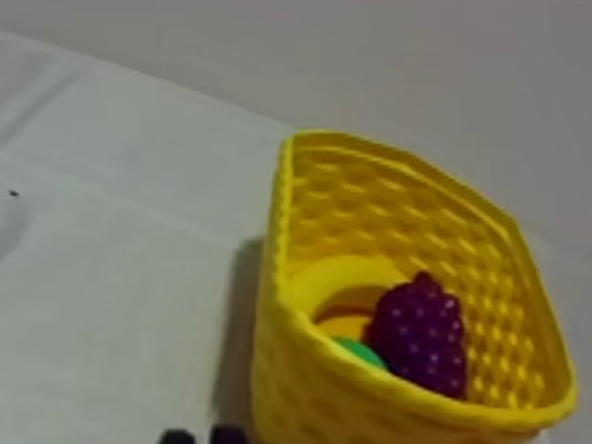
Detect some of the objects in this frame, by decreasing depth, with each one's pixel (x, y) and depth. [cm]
yellow banana: [338, 281], 44.5 cm
purple grape bunch: [417, 328], 40.6 cm

